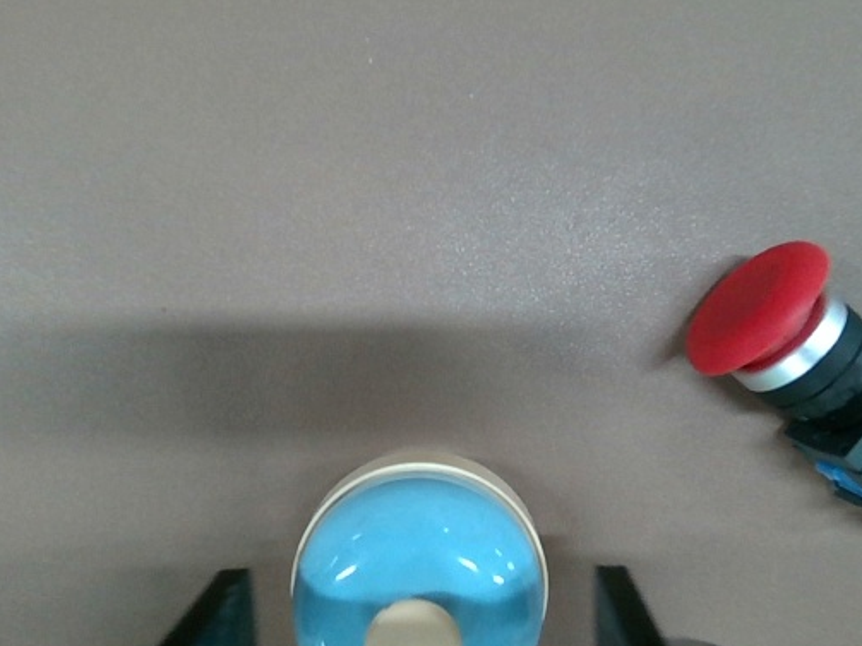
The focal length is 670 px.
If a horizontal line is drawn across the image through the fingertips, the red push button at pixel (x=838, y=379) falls above it.
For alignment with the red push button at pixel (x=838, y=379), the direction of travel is right.
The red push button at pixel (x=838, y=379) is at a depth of 14.0 cm.
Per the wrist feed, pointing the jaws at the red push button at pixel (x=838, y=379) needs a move up.
